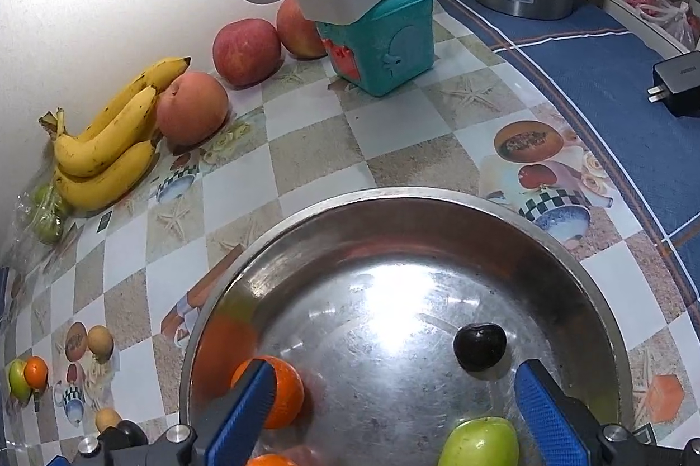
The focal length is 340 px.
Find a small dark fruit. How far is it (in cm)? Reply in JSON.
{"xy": [479, 345], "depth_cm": 15.8}
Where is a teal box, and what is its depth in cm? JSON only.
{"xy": [387, 47], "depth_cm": 21.3}
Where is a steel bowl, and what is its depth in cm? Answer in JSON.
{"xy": [362, 289], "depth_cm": 19.9}
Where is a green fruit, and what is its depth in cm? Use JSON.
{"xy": [479, 455], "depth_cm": 12.7}
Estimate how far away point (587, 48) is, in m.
0.255
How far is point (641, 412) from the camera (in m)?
0.145
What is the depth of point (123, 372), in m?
0.205
